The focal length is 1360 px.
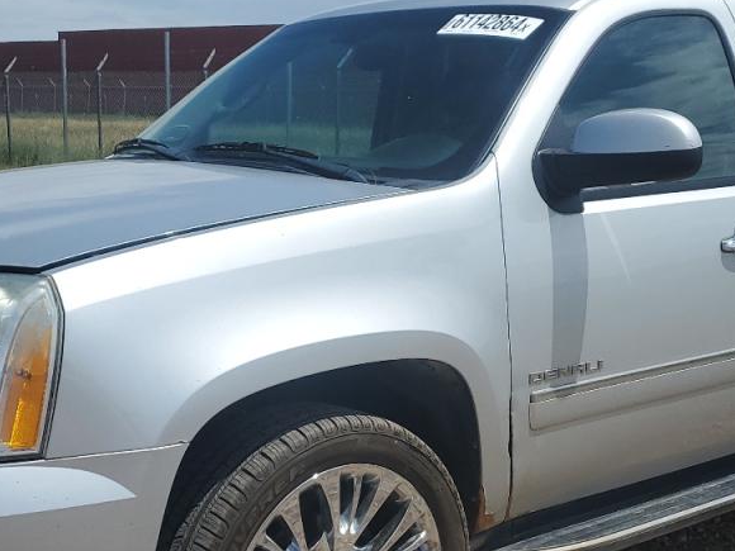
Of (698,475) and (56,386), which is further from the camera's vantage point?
(698,475)

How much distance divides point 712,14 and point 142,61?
40555 millimetres

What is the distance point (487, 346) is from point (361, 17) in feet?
5.00

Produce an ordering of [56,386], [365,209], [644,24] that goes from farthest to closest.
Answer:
[644,24]
[365,209]
[56,386]

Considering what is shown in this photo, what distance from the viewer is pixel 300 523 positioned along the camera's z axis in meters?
3.06

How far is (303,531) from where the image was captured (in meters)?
3.09

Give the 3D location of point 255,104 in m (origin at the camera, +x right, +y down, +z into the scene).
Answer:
(-0.35, -0.53, 4.34)

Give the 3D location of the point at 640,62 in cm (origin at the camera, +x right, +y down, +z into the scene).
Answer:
(79, -62, 397)

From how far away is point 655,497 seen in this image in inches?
157

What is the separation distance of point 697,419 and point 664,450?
0.14 metres

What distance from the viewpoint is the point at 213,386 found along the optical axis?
2854mm

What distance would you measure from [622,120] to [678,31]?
81 cm

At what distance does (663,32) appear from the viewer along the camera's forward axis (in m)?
4.08

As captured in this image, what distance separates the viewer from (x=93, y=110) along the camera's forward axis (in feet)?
101

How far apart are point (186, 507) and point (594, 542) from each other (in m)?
1.23

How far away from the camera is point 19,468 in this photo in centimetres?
268

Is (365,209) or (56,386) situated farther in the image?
(365,209)

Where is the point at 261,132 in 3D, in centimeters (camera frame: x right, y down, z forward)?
(-31, -43, 413)

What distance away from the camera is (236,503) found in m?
2.88

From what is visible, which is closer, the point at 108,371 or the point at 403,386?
the point at 108,371

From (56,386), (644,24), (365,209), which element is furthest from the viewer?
(644,24)

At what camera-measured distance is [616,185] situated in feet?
11.9

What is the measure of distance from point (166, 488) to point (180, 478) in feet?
0.46
